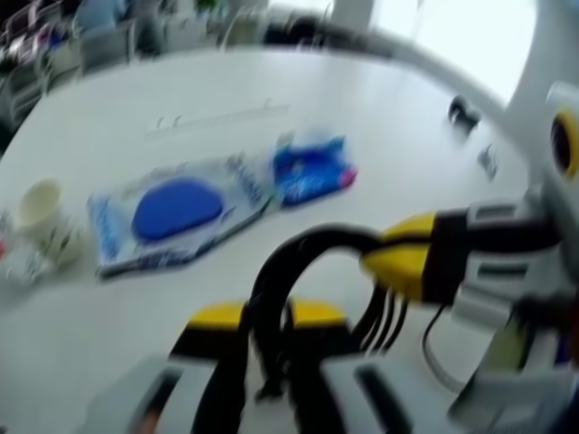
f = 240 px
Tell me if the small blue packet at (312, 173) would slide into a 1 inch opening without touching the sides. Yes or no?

no

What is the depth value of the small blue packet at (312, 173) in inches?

12.6 inches

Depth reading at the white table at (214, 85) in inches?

21.3 inches

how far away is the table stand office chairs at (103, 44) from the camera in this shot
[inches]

42.2 inches

